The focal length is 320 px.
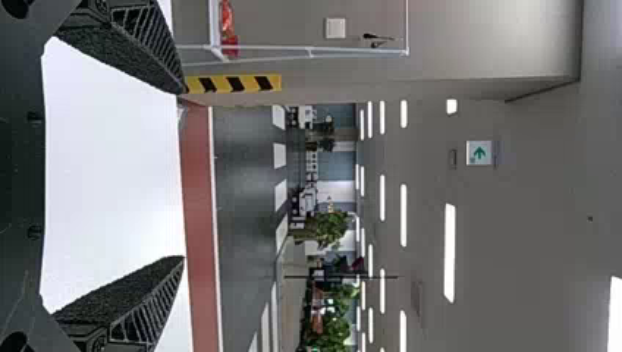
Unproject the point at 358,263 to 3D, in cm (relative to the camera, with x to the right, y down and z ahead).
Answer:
(105.1, 196.0, 702.3)

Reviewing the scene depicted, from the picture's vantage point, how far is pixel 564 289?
2164 millimetres

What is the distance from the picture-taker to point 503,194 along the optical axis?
9.474 feet

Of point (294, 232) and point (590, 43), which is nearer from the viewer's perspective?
point (590, 43)

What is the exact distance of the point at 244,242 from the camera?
4353 millimetres

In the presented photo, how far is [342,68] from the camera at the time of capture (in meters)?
2.055

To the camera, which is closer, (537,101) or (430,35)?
(430,35)

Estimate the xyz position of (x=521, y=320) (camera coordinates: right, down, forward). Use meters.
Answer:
(1.766, 1.225, 2.639)

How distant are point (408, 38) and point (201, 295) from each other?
2.642 meters

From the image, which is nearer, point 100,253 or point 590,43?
point 100,253

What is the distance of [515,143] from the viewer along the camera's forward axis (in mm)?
2687

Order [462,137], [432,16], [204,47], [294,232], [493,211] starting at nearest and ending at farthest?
[204,47] → [432,16] → [493,211] → [462,137] → [294,232]

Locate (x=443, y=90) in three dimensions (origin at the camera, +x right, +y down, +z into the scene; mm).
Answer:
(994, -634, 2372)

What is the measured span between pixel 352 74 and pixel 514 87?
1212 millimetres

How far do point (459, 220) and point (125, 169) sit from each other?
402.0 cm

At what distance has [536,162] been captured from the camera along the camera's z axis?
7.954 ft

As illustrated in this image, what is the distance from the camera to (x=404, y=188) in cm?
643.9

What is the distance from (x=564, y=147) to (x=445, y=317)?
3.092 metres

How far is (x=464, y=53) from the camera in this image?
200.0cm

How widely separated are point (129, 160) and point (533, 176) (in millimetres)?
2836

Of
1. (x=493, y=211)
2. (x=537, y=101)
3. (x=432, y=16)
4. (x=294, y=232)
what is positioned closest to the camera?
(x=432, y=16)

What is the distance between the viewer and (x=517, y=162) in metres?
2.677

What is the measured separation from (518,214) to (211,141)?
2.880 metres
